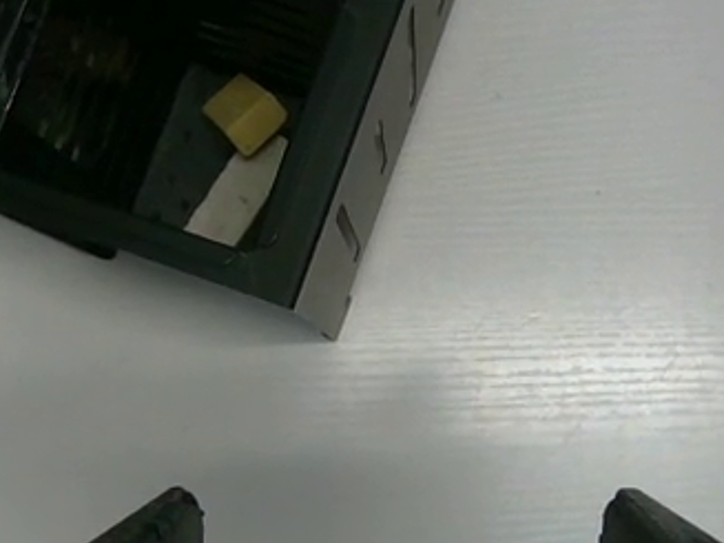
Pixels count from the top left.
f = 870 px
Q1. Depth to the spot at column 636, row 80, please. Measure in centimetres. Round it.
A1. About 37cm

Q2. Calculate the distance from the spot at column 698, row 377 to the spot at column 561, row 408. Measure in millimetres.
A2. About 58mm

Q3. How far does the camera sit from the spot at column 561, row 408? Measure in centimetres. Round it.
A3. About 35cm

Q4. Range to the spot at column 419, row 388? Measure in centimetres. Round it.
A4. About 35cm

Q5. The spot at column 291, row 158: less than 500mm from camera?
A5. Yes

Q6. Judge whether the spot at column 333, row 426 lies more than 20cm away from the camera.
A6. Yes

